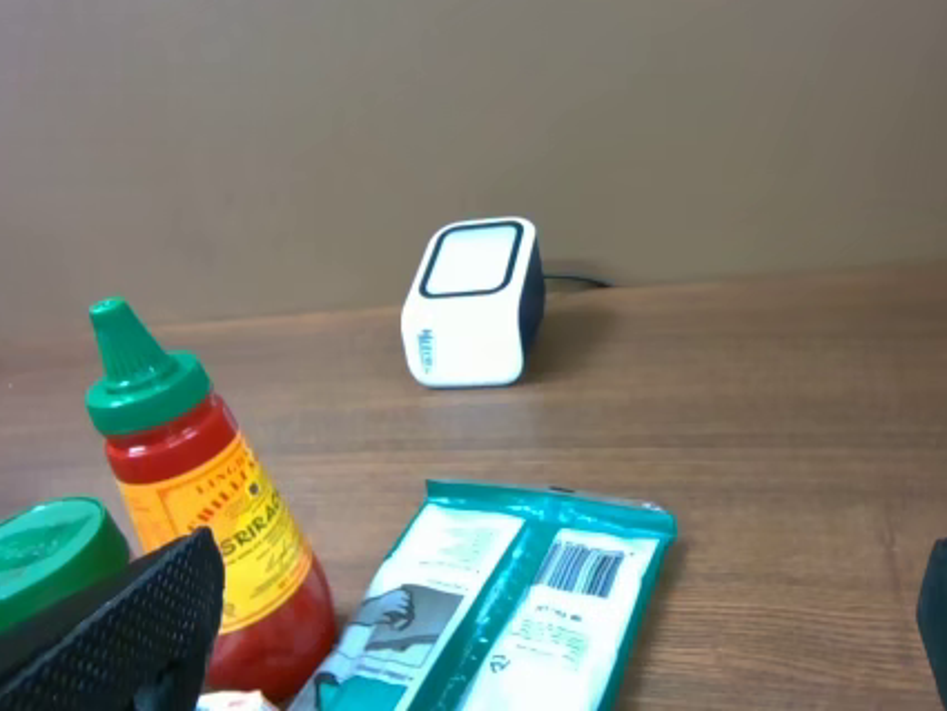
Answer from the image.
Prompt: To give the bottle at pixel x=190, y=475 more sideways clearance from the pale green packet at pixel x=493, y=625, which way should the bottle at pixel x=190, y=475 be slid in the image, left or right?
Response: left

Prompt: Scanning the image column by column from left to right, which do you reach first, the pale green packet at pixel x=493, y=625 or the bottle at pixel x=190, y=475?
Response: the bottle

